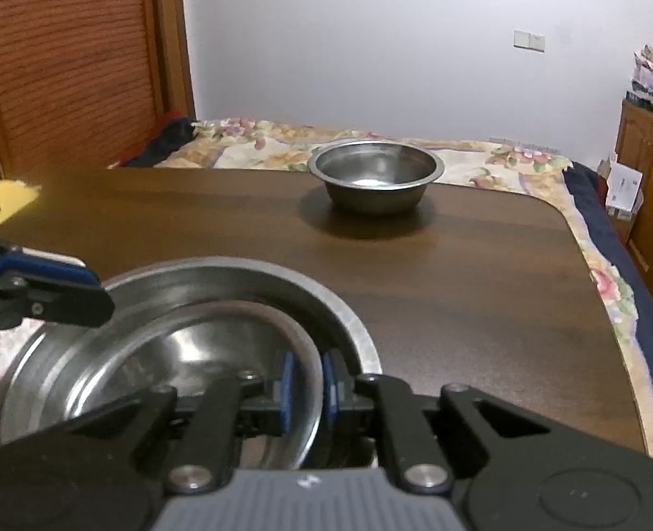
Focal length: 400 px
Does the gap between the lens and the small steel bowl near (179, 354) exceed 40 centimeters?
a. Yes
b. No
b.

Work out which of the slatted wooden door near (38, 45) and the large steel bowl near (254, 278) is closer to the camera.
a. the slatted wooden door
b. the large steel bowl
b.

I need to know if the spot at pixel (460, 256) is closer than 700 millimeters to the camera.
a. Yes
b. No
a.

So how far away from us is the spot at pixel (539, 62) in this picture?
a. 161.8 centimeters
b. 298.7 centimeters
a.

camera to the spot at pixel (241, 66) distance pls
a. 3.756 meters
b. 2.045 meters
b.

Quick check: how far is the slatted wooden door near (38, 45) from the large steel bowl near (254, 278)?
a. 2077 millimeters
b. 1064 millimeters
b.

